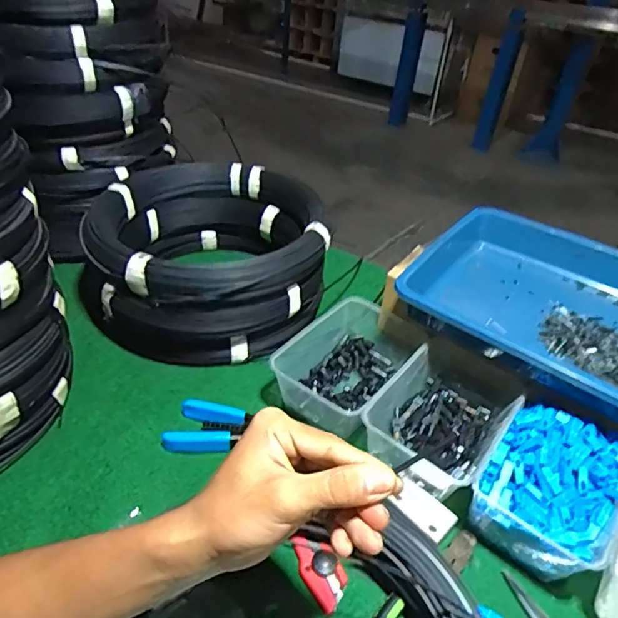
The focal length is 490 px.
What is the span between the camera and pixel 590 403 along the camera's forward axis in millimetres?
500

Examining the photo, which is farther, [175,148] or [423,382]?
[175,148]

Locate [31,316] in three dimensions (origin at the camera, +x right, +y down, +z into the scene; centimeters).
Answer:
(-26.3, 0.7, 46.8)

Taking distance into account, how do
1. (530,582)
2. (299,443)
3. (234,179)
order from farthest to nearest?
(234,179) → (530,582) → (299,443)

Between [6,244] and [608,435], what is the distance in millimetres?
589

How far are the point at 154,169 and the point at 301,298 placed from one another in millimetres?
332

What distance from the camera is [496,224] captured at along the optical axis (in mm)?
695

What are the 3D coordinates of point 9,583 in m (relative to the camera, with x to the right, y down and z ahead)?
(-0.179, 0.164, 0.296)

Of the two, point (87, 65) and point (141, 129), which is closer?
point (87, 65)

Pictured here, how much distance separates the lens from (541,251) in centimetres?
68.4

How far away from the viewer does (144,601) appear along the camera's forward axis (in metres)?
0.30

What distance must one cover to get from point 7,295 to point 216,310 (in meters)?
0.21

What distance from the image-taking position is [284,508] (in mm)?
263

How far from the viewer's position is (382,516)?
272 mm

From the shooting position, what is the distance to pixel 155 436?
52.7 centimetres

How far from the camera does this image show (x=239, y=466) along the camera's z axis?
11.09 inches

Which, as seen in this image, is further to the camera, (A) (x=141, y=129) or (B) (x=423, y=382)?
(A) (x=141, y=129)

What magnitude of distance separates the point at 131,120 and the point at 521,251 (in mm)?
592

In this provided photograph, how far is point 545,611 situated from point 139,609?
1.109ft

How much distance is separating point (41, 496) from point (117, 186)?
406mm

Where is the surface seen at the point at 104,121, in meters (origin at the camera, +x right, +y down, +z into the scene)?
(-0.283, -0.260, 0.687)

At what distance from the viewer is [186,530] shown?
0.28m

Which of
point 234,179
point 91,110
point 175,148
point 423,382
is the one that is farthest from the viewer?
point 175,148
